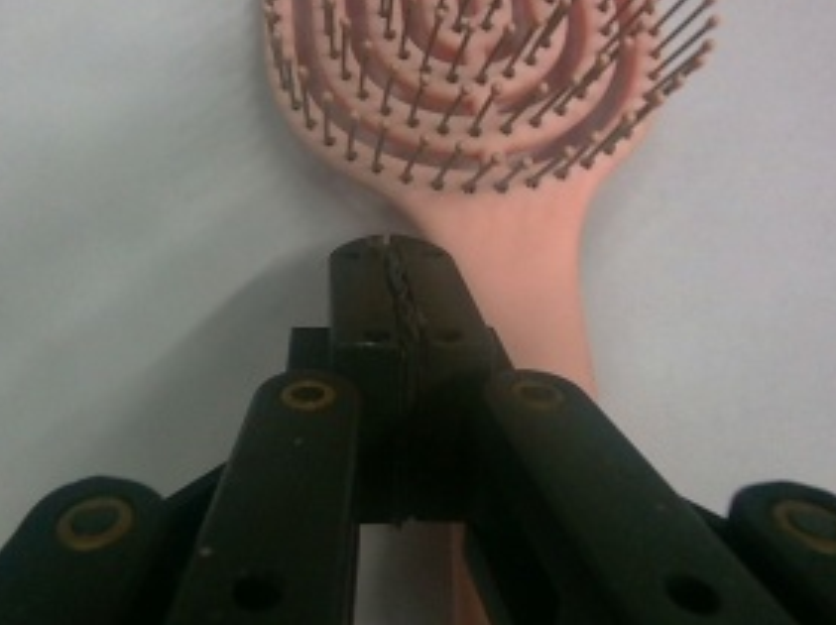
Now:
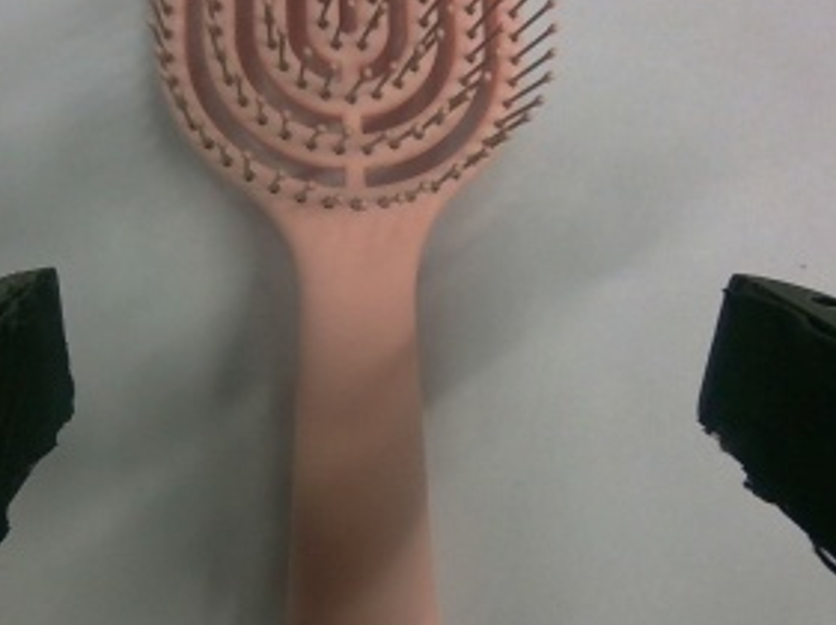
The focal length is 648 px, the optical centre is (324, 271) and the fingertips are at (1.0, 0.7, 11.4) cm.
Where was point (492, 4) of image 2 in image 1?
out of view
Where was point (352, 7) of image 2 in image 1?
out of view
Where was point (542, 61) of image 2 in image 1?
[686, 26]
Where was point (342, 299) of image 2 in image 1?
[500, 288]
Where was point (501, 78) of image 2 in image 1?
[641, 48]
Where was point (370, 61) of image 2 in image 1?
[496, 41]
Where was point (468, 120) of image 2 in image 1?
[614, 90]
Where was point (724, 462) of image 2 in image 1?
out of view
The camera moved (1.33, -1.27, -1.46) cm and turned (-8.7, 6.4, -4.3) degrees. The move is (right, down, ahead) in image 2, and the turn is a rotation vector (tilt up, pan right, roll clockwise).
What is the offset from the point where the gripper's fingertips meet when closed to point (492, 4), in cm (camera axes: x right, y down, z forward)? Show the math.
Same point in image 1: out of view, so can't triangulate
Depth by eye ≈ 12.3 cm
Right of the camera = (x - centre x) · depth / focal length = (492 - 324) · 12.3 / 648 = 3.2 cm
Down from the camera = (y - centre y) · depth / focal length = (4 - 271) · 12.3 / 648 = -5.1 cm
From the fingertips = (right, down, depth) - fingertips = (3.2, -5.1, 12.3) - (1.0, 0.7, 11.4) = (2.2, -5.8, 0.9) cm
Would the fingertips close on that exact spot? no
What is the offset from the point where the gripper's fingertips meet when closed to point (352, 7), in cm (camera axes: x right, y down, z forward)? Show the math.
Same point in image 1: out of view, so can't triangulate
Depth by eye ≈ 11.9 cm
Right of the camera = (x - centre x) · depth / focal length = (352 - 324) · 11.9 / 648 = 0.5 cm
Down from the camera = (y - centre y) · depth / focal length = (7 - 271) · 11.9 / 648 = -4.8 cm
From the fingertips = (right, down, depth) - fingertips = (0.5, -4.8, 11.9) - (1.0, 0.7, 11.4) = (-0.5, -5.5, 0.5) cm
Would the fingertips close on that exact spot? no
